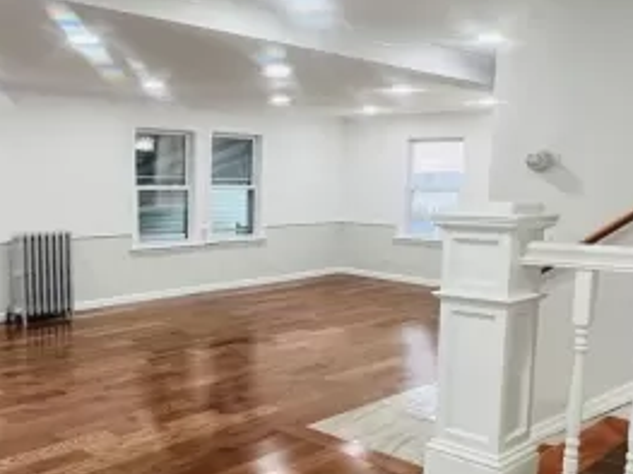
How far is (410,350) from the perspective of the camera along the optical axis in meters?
5.56

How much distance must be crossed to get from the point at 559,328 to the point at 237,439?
5.53 feet

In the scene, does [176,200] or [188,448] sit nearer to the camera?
[188,448]

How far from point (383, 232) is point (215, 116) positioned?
272 centimetres

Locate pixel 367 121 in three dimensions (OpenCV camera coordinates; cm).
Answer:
(59, -150, 913)

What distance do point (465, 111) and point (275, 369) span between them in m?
4.47

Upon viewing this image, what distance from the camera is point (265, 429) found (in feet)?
12.3

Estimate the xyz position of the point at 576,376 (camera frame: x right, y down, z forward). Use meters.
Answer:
(0.62, 0.34, 1.75)

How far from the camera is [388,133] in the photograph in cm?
895

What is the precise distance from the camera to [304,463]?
332 cm

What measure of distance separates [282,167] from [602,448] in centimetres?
659

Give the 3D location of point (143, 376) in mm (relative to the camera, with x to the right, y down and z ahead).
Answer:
(-1216, 962, 4642)

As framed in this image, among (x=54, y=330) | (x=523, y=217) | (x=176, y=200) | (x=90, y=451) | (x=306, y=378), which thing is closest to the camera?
(x=523, y=217)

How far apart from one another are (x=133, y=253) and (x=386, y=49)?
3715 mm

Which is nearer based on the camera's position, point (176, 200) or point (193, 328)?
point (193, 328)

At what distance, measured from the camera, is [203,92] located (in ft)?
21.5

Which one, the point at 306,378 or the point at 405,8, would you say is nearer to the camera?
the point at 405,8

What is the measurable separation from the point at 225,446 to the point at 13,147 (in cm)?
403

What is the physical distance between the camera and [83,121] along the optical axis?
6662mm

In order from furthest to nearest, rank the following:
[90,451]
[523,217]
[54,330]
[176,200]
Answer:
[176,200] → [54,330] → [90,451] → [523,217]

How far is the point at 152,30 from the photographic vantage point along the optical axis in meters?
3.38

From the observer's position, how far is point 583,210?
313 centimetres

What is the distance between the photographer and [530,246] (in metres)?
1.74
